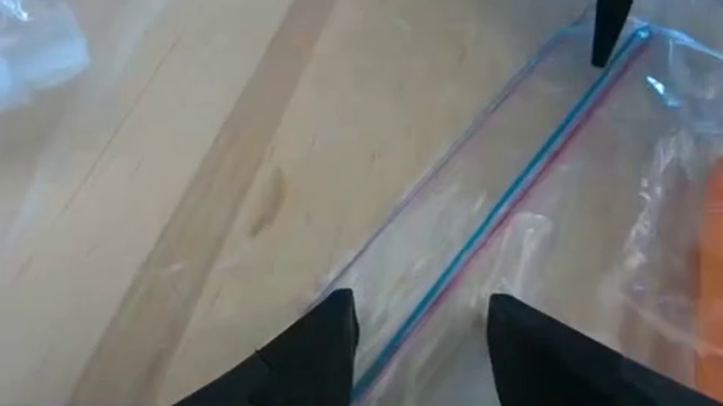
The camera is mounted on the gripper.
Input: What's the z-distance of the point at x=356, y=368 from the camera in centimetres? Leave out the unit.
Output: 10.2
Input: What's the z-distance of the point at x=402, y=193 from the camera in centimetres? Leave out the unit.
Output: 11.4
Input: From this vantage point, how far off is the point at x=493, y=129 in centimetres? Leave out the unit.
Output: 12.2
